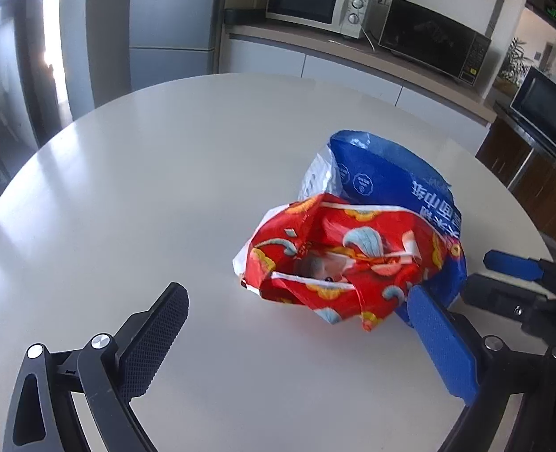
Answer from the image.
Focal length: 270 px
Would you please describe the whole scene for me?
A crumpled red item with a colorful pattern lies on a pale, curved-edged table, with a similar blue item just behind it. Dark gripper fingers reach in from the left and right sides. In the background there are pale cabinets, a counter with appliances on it, and a leafy plant.
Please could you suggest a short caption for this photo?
Crumpled red and blue patterned items on a table
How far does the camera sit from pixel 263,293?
0.153 m
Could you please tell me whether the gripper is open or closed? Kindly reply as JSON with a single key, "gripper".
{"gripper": "open"}
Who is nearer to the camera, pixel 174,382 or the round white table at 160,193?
pixel 174,382
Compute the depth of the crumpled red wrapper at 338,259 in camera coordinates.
0.157 m
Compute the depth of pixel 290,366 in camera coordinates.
0.159 m
